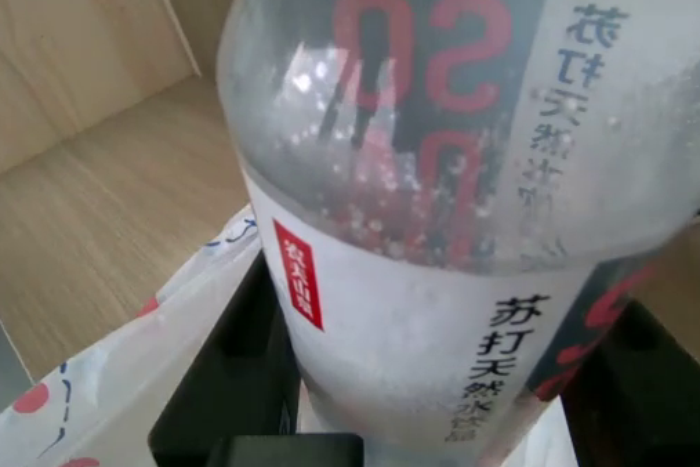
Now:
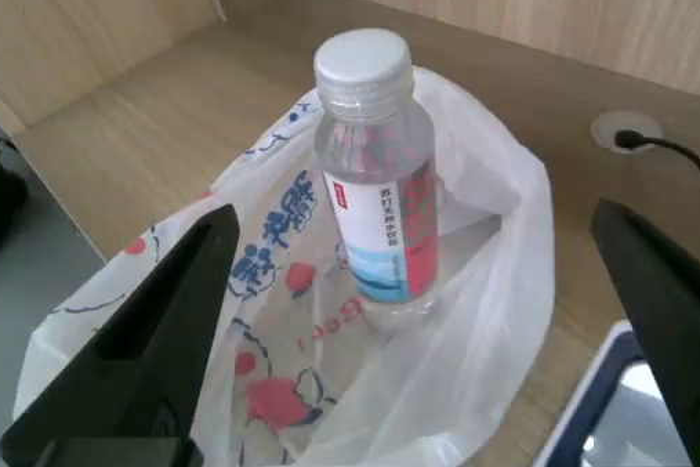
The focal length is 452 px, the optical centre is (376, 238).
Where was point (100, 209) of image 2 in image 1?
[32, 299]
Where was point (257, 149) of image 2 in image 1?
[223, 240]
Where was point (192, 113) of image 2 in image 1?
[156, 179]
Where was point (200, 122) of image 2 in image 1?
[165, 188]
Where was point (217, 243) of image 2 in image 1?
on the gripper
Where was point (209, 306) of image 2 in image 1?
on the gripper
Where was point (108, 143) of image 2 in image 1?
[53, 213]
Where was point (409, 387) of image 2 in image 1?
out of view
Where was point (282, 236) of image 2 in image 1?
hidden
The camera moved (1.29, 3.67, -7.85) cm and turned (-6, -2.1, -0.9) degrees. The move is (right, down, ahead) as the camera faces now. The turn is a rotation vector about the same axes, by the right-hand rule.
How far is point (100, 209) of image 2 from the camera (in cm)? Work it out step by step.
Same point in image 1: (32, 299)
Lens distortion: small
Corrected for the turn = (32, 299) rotated by (6, 2.1, 0.9) degrees = (59, 245)
Disparity in x = 59 - 100 = -41 px
Pixels from centre = 59 - 376 = -317 px
Depth = (focal length * move right - pixels from centre * move ahead) / disparity = (452 * 1.29 - (-317) * (-7.85)) / (-41) = (583.08 - 2488.45) / (-41) = -1905.37 / (-41) = 46.5 cm
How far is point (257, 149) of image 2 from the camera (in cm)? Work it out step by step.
Same point in image 1: (223, 240)
Lens distortion: small
Corrected for the turn = (223, 240) rotated by (6, 2.1, 0.9) degrees = (241, 190)
Disparity in y = 190 - 149 = 41 px
Pixels from centre = 190 - 238 = -48 px
Depth = (focal length * move down - pixels from centre * move ahead) / disparity = (452 * 3.67 - (-48) * (-7.85)) / 41 = (1658.84 - 376.8) / 41 = 1282.04 / 41 = 31.3 cm
